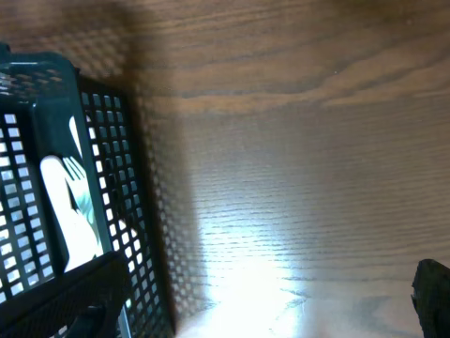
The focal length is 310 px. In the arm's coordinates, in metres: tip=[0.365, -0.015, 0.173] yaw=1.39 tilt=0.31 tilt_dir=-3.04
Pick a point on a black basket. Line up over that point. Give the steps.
Black basket: at (31, 90)
Spot straight below the gripper: (288, 180)
Offset right in the picture ≈ -0.216 m
Offset up in the picture ≈ 0.077 m
Picture right, in the arm's axes = (cos(yaw), sin(yaw)) = (cos(1.39), sin(1.39)) = (0.180, 0.984)
Picture up, in the arm's axes = (-sin(yaw), cos(yaw)) = (-0.984, 0.180)
Move = offset right × picture right + offset up × picture up = -0.216 × (0.180, 0.984) + 0.077 × (-0.984, 0.180) = (-0.115, -0.199) m
Goal = tip + move = (0.365, -0.015) + (-0.115, -0.199) = (0.250, -0.214) m
Length of the move = √((-0.115)² + (-0.199)²) = 0.230 m
Lined up to begin with (within 0.02 m)? 0.230 ≥ 0.02, so no
